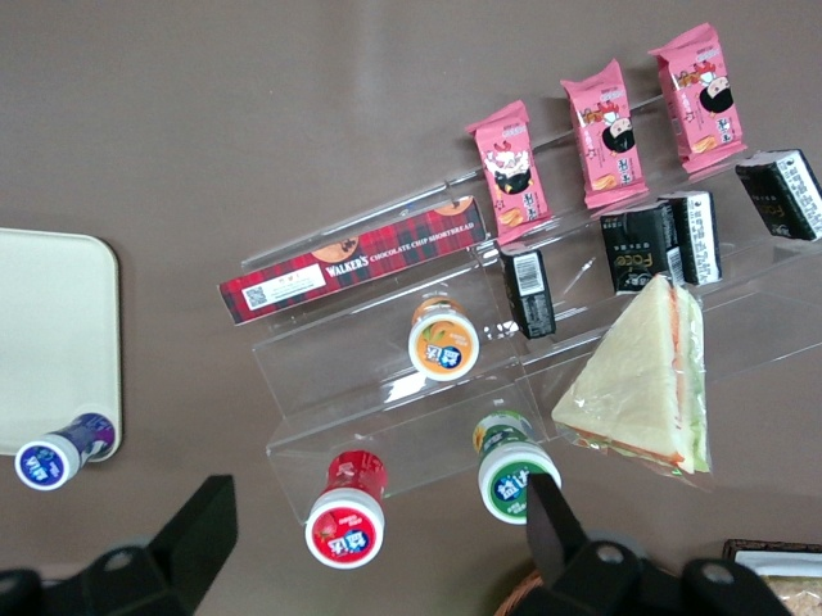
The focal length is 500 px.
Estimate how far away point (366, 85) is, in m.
0.52
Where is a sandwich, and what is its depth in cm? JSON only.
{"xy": [641, 385], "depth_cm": 33.8}
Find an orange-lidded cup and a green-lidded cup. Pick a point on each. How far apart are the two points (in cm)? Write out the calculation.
Orange-lidded cup: at (443, 345), depth ≈ 38.4 cm
Green-lidded cup: at (510, 478), depth ≈ 33.6 cm
Gap in the image plane ≈ 9.7 cm
Depth gap = 38.4 - 33.6 = 4.8 cm
Distance = sqrt(gap in the image plane^2 + depth gap^2) = sqrt(9.7^2 + 4.8^2) = 10.8 cm
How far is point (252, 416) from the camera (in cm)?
58.0
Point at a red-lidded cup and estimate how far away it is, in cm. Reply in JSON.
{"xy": [346, 526], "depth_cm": 34.5}
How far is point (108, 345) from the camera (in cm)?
56.2
